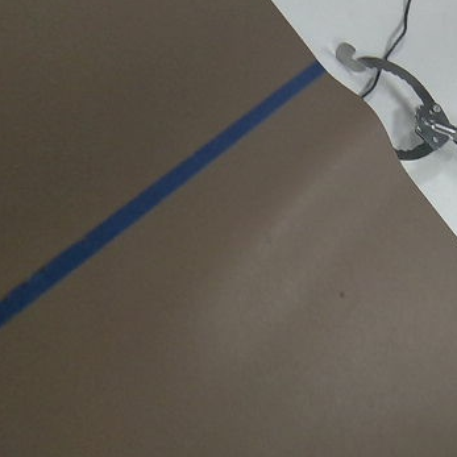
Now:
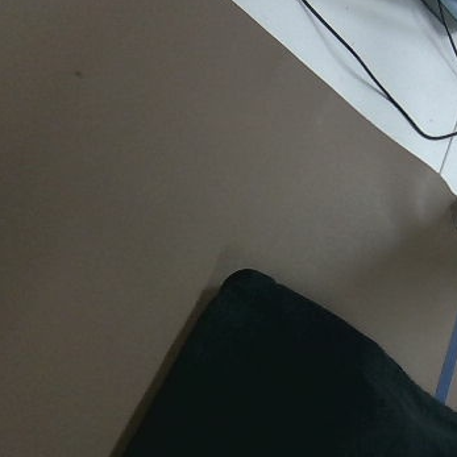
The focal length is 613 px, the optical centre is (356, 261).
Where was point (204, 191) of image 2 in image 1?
[411, 399]
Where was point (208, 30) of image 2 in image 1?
[430, 256]
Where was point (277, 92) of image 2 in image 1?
out of view
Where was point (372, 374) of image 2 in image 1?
out of view
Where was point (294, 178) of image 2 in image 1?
out of view
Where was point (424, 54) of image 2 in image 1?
out of view
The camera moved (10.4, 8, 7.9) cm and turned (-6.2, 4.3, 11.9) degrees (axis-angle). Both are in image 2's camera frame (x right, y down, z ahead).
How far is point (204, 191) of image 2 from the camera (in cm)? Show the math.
Same point in image 1: (411, 399)
Lens distortion: small
With the camera's turn undone = (411, 399) rotated by (6.2, -4.3, -11.9) degrees = (384, 321)
Disparity in x = 384 - 204 = 180 px
Pixels from centre = 384 - 356 = 28 px
Depth = (focal length * move right - pixels from centre * move ahead) / disparity = (613 * 10.4 - 28 * 7.9) / 180 = (6375.2 - 221.2) / 180 = 6154 / 180 = 34.2 cm
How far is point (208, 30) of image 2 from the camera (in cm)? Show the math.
Same point in image 1: (430, 256)
Lens distortion: small
With the camera's turn undone = (430, 256) rotated by (6.2, -4.3, -11.9) degrees = (375, 180)
Disparity in x = 375 - 208 = 167 px
Pixels from centre = 375 - 356 = 19 px
Depth = (focal length * move right - pixels from centre * move ahead) / disparity = (613 * 10.4 - 19 * 7.9) / 167 = (6375.2 - 150.1) / 167 = 6225.1 / 167 = 37.3 cm
